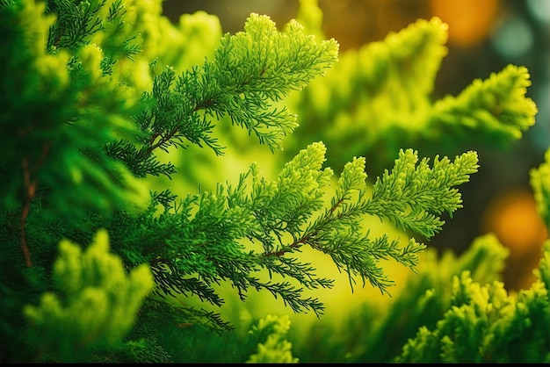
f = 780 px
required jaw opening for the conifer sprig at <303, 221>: 2.7 inches
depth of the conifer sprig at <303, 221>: 13.8 inches
